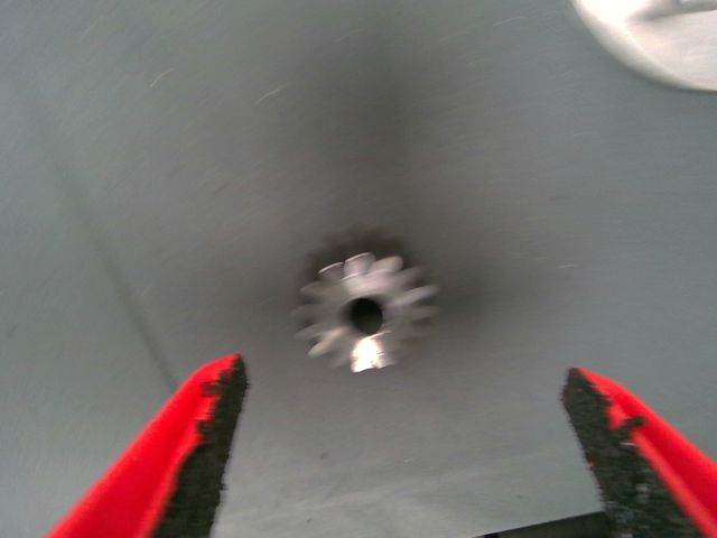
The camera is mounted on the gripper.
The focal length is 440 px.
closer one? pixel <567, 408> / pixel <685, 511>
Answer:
Pixel <685, 511> is nearer.
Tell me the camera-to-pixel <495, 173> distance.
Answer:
Approximately 0.142 metres.
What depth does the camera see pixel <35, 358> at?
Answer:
Looks like 0.158 metres.
